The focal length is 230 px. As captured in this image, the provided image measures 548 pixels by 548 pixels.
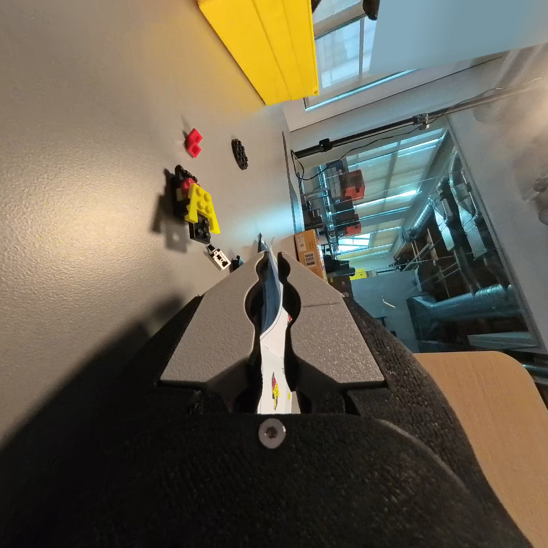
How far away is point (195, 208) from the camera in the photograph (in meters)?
0.13

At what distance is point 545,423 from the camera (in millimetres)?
376

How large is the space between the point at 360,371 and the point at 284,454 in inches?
1.24

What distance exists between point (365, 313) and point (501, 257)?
3291mm

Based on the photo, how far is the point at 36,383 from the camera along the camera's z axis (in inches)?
2.59

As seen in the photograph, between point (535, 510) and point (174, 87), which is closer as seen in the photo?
point (174, 87)

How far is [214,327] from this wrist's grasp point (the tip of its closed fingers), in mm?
81

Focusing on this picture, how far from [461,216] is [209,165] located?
4332 millimetres

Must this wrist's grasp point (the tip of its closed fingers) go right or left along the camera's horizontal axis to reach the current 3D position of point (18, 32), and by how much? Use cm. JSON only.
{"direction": "left", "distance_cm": 8.4}

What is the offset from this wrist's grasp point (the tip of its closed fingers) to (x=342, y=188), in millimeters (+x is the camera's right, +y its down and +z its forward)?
(1175, -1448, 3764)

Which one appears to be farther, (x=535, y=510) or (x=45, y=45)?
(x=535, y=510)

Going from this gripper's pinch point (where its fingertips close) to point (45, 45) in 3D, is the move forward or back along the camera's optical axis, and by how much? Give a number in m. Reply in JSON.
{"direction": "back", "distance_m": 0.070}

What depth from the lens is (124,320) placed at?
3.71 inches

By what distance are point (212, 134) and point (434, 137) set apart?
16.250ft

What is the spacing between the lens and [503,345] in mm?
2621

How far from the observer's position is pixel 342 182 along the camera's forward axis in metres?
3.82

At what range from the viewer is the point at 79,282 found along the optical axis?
3.19 inches

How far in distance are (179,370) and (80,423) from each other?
0.04m

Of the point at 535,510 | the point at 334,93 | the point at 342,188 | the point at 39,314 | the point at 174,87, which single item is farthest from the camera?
the point at 342,188

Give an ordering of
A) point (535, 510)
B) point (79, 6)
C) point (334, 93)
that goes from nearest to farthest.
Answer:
1. point (79, 6)
2. point (535, 510)
3. point (334, 93)

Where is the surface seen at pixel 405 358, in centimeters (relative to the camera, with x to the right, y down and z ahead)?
(4.0, 2.6, 7.1)

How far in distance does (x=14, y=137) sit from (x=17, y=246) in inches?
1.36

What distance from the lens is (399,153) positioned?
159.28 inches

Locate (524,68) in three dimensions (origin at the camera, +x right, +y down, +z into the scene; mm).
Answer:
(2294, -1884, 2104)

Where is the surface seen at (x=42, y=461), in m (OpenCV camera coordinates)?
(-0.064, 0.052, 0.064)

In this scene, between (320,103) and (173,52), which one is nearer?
(173,52)

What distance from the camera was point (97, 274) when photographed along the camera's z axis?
8.7 cm
